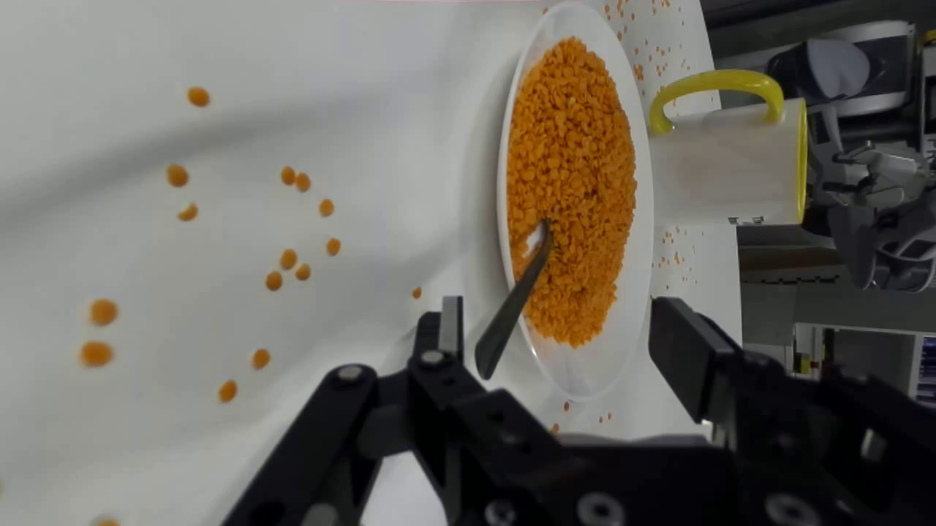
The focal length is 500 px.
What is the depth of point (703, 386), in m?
0.132
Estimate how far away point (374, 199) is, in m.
0.148
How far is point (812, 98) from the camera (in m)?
1.270
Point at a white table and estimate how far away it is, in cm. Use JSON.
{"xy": [366, 58], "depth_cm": 14.5}
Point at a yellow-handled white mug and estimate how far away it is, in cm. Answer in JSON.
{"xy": [721, 175], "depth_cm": 32.1}
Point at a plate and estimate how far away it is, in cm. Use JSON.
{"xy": [606, 362], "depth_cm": 26.9}
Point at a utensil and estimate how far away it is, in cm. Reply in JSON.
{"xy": [516, 307], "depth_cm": 17.4}
